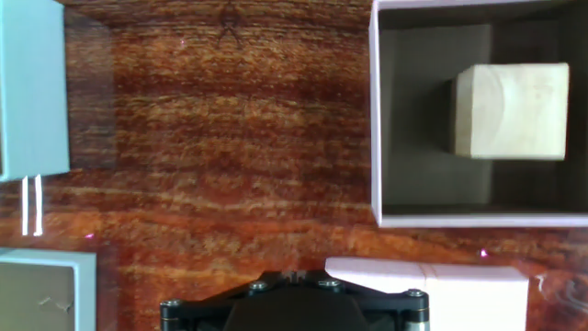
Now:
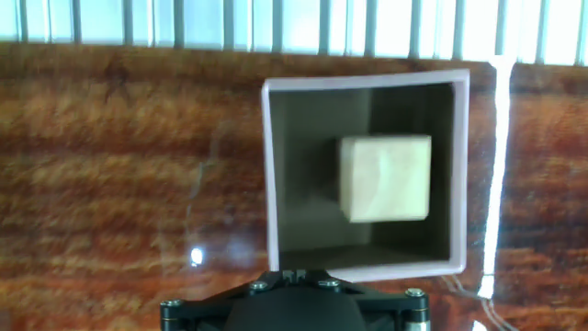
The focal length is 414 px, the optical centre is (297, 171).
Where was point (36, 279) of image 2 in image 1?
[145, 214]
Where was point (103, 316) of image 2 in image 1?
[203, 256]
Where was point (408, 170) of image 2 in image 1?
[540, 100]
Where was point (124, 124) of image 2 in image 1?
[234, 65]
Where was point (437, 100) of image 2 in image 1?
[572, 32]
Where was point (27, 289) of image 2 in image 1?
[136, 221]
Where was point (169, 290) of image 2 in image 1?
[268, 234]
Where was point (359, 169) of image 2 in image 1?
[481, 98]
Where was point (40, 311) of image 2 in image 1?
[146, 244]
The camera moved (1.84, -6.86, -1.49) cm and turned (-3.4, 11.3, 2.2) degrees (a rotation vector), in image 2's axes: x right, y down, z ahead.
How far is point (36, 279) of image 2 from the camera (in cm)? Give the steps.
Same point in image 1: (145, 214)
Lens distortion: small
With the camera's turn undone = (145, 214) rotated by (3.4, -11.3, -2.2) degrees = (46, 200)
Disparity in y = 200 - 279 = -79 px
Pixels from centre = 200 - 171 = 29 px
Depth = (focal length * move down - pixels from centre * move ahead) / disparity = (414 * (-6.86) - 29 * (-1.49)) / (-79) = (-2840.04 - (-43.21)) / (-79) = -2796.83 / (-79) = 35.4 cm
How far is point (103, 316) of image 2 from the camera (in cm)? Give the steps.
Same point in image 1: (203, 256)
Lens distortion: small
With the camera's turn undone = (203, 256) rotated by (3.4, -11.3, -2.2) degrees = (117, 241)
Disparity in y = 241 - 316 = -75 px
Pixels from centre = 241 - 171 = 70 px
Depth = (focal length * move down - pixels from centre * move ahead) / disparity = (414 * (-6.86) - 70 * (-1.49)) / (-75) = (-2840.04 - (-104.3)) / (-75) = -2735.74 / (-75) = 36.5 cm
